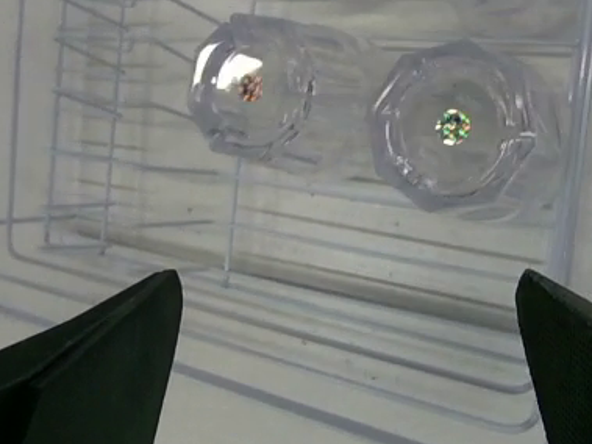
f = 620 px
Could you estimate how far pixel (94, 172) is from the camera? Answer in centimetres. Roughly 48.2 cm.
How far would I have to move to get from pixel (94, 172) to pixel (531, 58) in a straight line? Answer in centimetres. That's roughly 32.9 cm.
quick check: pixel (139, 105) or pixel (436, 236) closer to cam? Should be pixel (436, 236).
